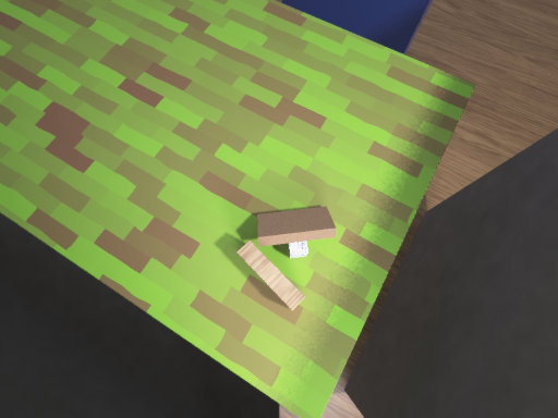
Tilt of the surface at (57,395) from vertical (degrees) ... 0
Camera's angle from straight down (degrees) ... 18
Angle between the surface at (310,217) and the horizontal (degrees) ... 41
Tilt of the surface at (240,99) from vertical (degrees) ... 90
